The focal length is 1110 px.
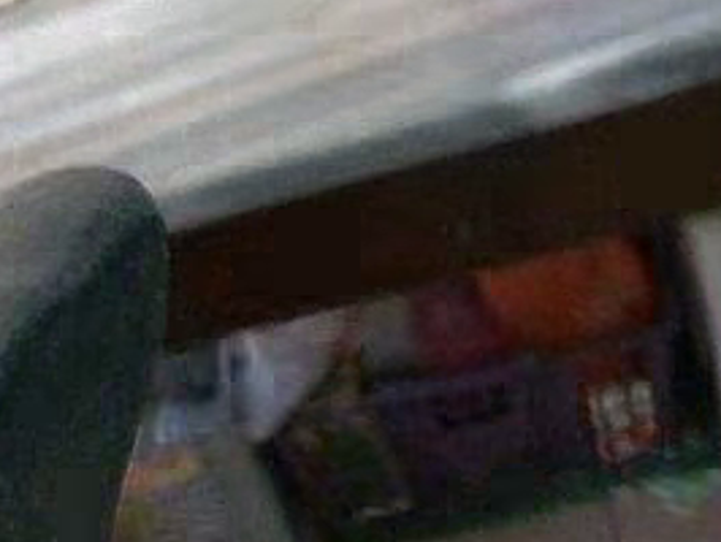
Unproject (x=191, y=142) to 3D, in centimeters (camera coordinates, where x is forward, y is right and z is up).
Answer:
(41.7, -6.2, 4.8)

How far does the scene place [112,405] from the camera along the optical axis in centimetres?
9.2

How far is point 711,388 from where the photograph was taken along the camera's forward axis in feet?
3.610

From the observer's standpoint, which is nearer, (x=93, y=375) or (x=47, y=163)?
(x=93, y=375)

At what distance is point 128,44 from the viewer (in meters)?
0.527

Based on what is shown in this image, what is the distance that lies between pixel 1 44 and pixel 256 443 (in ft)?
1.889

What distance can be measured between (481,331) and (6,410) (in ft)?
3.243

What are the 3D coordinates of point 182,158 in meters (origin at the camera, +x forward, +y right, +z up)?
(0.409, -0.064, 0.041)

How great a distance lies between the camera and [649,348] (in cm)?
105.3

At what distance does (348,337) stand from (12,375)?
103.0 centimetres

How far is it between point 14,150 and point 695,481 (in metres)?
0.855

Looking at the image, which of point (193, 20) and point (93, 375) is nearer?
point (93, 375)

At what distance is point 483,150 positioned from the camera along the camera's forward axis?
0.376 m

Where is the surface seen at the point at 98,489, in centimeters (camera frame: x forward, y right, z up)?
(9.1, -2.0, -1.7)

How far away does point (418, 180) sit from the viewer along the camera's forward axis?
15.10 inches

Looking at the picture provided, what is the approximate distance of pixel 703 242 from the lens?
953mm

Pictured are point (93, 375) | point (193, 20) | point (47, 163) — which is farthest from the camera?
point (193, 20)

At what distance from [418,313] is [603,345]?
0.579ft

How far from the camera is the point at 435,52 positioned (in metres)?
0.414

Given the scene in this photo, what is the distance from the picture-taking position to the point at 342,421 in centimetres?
108.8

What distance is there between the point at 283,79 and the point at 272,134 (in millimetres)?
44

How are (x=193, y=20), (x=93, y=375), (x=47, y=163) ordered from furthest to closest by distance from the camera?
(x=193, y=20) > (x=47, y=163) > (x=93, y=375)
